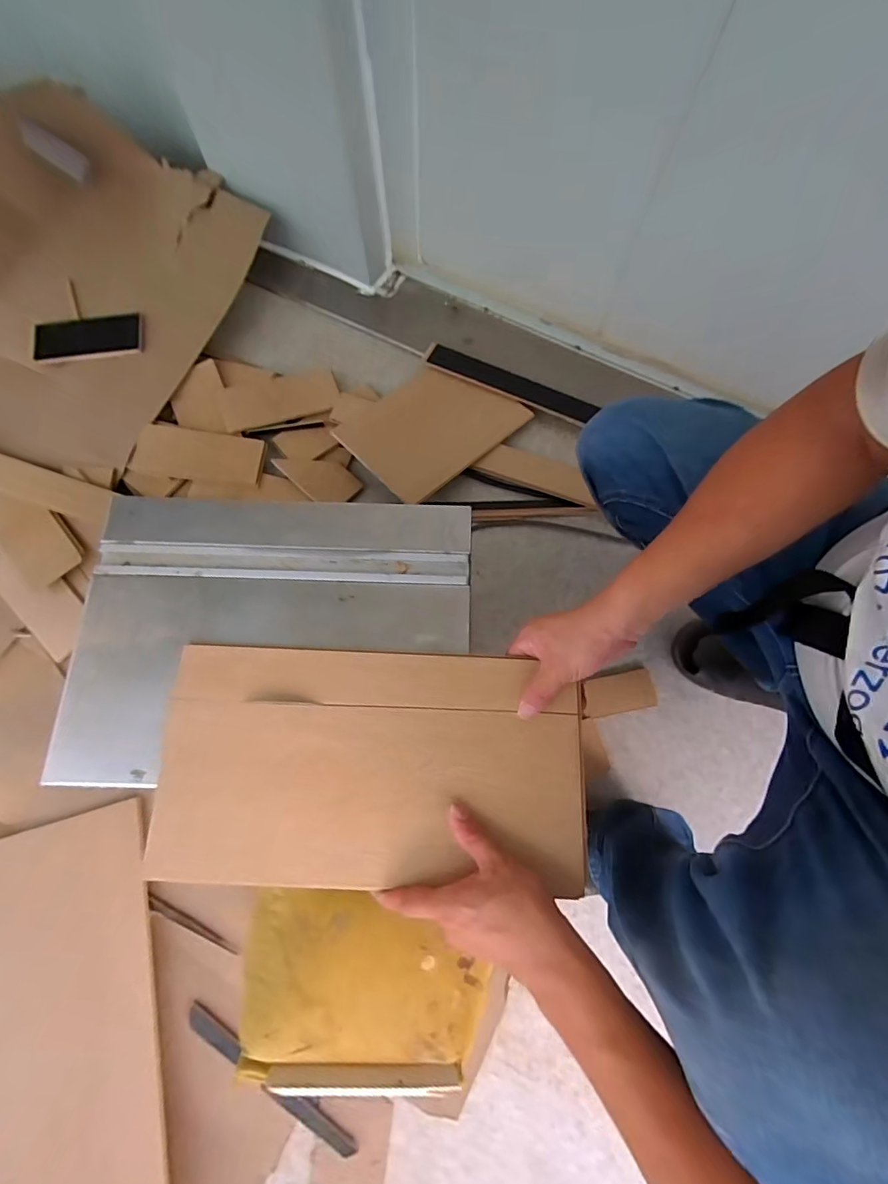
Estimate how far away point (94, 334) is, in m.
0.88
